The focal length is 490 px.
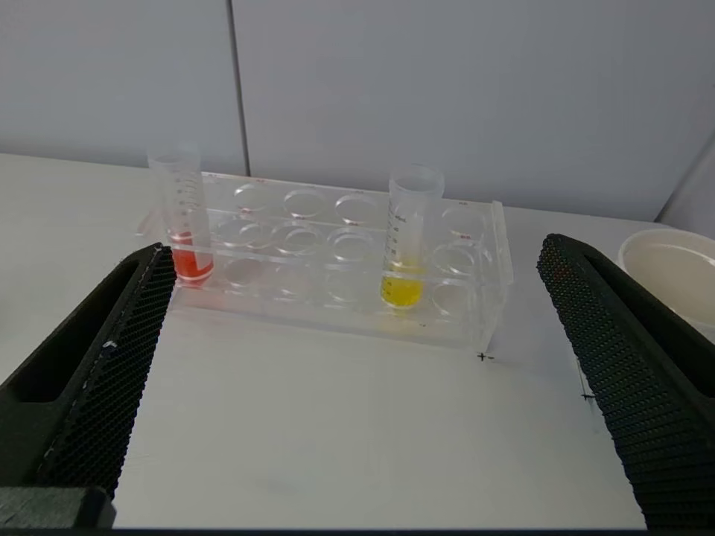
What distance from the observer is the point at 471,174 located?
0.47 metres

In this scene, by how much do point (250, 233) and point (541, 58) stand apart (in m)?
0.26

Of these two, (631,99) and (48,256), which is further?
(631,99)

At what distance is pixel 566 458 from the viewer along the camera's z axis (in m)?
0.29

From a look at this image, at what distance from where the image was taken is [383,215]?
1.120ft

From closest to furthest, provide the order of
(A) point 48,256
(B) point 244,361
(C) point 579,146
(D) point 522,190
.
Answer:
1. (B) point 244,361
2. (A) point 48,256
3. (C) point 579,146
4. (D) point 522,190

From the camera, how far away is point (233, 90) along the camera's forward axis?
428mm

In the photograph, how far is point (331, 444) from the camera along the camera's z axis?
28.6 centimetres

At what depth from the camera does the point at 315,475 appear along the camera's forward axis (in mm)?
273

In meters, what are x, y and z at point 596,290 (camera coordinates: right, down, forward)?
(0.048, 0.005, 0.103)

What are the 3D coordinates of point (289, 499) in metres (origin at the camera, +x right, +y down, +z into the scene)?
(-0.038, 0.127, 0.261)

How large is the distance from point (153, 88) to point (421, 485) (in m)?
0.40

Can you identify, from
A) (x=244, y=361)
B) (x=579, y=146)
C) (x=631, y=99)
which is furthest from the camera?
(x=579, y=146)

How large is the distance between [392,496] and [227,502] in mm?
91

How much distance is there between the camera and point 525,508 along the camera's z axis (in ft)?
0.89

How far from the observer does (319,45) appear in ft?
1.29

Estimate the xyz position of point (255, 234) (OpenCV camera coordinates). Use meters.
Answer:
(-0.072, -0.024, 0.335)

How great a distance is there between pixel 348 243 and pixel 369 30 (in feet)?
0.58

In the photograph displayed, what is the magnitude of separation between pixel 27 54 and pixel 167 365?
0.33 m

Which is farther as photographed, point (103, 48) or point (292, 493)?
point (103, 48)

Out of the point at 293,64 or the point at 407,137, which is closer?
the point at 293,64

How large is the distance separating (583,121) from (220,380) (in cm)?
36.0

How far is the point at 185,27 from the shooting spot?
39.1 cm
